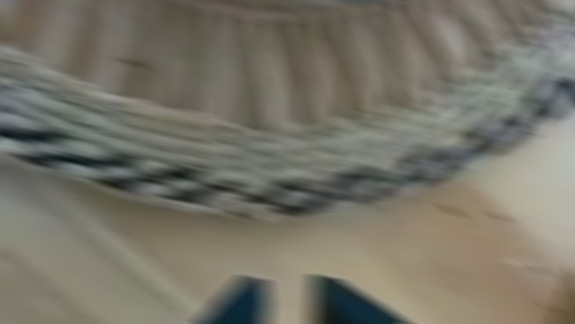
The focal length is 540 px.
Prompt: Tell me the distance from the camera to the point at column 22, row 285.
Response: 15.6cm

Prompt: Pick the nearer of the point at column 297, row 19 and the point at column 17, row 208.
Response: the point at column 17, row 208

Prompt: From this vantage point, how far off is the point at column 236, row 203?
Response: 17.3cm

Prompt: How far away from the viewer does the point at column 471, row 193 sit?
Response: 20.0cm

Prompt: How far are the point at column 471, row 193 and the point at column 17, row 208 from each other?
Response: 15.4cm

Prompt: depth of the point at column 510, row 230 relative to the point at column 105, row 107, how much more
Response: 3.9cm

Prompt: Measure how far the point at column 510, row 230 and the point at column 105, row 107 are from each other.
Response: 15.0cm

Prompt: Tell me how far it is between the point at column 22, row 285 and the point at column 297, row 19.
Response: 12.1cm

